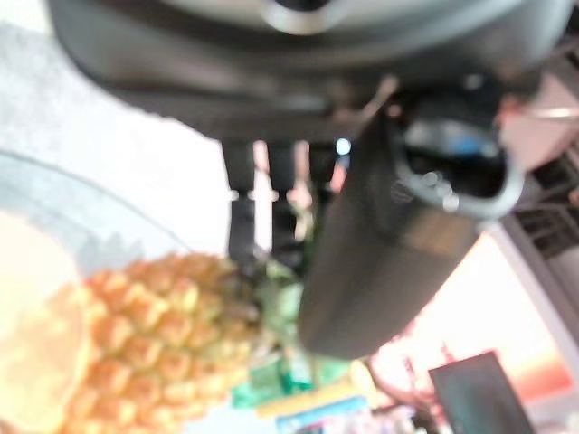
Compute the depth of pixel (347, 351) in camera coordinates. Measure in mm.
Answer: 95 mm
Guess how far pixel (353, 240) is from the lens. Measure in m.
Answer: 0.064 m
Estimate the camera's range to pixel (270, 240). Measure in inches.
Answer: 6.2 in
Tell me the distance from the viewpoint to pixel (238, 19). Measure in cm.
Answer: 4.1 cm
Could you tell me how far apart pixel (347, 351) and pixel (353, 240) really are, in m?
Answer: 0.050 m
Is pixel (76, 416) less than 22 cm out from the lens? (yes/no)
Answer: yes
